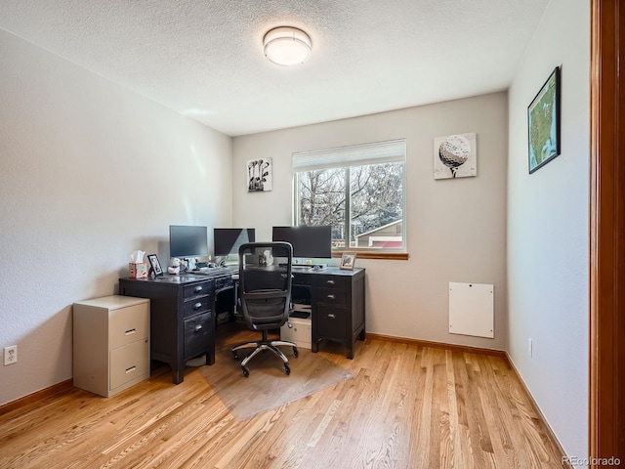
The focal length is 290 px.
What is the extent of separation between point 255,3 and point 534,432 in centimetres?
303

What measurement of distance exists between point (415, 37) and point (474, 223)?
1.80m

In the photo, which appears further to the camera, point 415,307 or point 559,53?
point 415,307

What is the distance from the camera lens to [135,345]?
92.1 inches

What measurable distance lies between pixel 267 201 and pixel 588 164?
3271 millimetres

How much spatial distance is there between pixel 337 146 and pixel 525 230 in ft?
7.12

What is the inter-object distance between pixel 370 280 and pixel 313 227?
0.89 m

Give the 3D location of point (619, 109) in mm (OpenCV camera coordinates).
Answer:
(1202, -487, 1146)

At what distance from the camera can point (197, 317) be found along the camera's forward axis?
100 inches

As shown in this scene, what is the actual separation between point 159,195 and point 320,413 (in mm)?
2559

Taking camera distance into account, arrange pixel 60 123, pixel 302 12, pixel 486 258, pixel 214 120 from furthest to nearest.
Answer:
pixel 214 120 > pixel 486 258 > pixel 60 123 > pixel 302 12

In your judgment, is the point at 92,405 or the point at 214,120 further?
the point at 214,120

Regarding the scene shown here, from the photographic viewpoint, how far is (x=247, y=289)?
8.61 ft

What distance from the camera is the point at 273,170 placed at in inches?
155

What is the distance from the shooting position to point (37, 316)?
212cm

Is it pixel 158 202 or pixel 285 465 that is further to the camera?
pixel 158 202

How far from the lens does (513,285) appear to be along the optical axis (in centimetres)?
259

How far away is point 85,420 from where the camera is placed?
1.89m

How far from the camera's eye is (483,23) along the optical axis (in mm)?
1920

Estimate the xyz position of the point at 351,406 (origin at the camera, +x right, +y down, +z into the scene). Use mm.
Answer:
(268, 1198, 2037)

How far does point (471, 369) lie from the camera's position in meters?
2.58

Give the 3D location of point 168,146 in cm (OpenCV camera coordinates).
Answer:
(-157, -96, 318)

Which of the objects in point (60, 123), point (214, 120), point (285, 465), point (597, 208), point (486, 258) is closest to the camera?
point (597, 208)
